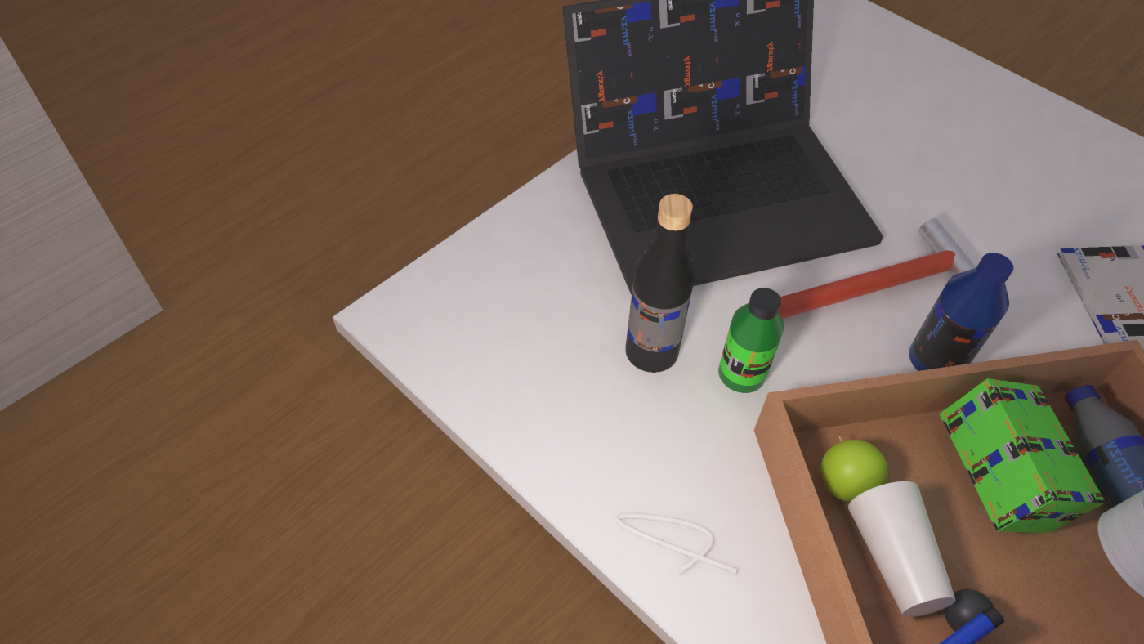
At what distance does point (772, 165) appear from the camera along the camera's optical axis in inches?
44.70

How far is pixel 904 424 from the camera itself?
919mm

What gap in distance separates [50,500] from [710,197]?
1356 millimetres

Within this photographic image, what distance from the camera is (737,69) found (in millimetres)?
1121

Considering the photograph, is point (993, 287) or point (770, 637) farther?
point (993, 287)

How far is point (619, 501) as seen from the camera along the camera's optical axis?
864 millimetres

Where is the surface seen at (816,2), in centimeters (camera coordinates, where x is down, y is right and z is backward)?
(-50.5, 38.8, -137.6)

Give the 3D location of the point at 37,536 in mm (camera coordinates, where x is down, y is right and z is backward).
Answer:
(391, -972, -1582)

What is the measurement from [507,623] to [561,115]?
4.359 ft

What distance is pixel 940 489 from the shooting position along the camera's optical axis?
2.874 ft

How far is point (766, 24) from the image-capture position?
1.104 m

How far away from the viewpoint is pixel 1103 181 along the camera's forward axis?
3.767 ft

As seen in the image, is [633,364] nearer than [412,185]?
Yes

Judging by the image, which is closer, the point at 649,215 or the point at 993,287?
the point at 993,287

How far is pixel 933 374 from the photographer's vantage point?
0.871 meters

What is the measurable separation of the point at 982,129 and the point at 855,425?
0.545 m

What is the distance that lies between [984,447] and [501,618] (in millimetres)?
937
